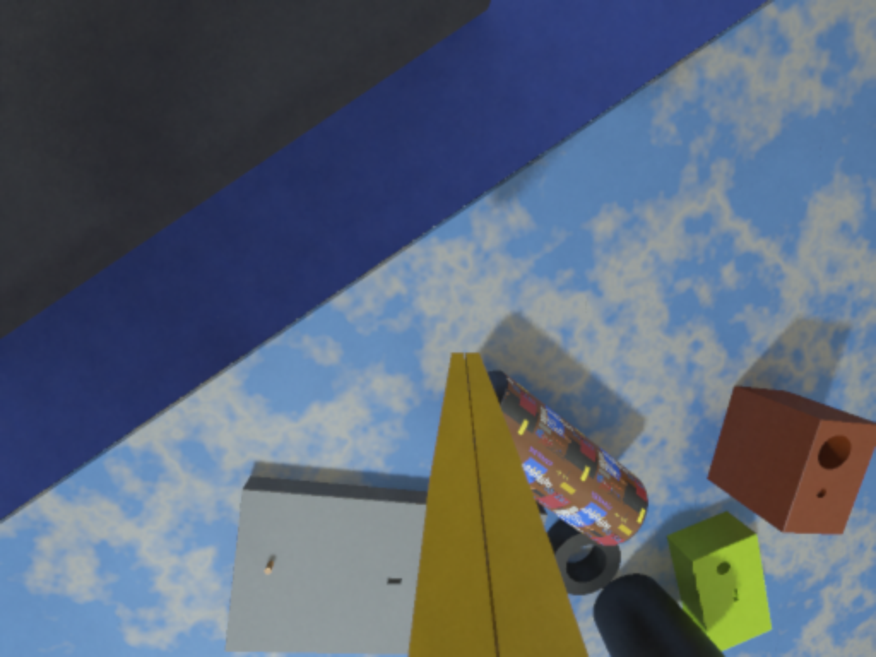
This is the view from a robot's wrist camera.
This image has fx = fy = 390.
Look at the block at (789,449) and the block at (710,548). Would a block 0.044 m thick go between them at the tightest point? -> no
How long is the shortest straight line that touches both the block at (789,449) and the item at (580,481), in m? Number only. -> 0.082
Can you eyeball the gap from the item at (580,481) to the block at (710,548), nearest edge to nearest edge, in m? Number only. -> 0.082
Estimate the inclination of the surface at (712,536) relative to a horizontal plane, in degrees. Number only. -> 90
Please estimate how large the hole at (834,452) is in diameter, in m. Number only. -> 0.024
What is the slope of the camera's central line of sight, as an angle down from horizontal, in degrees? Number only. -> 76
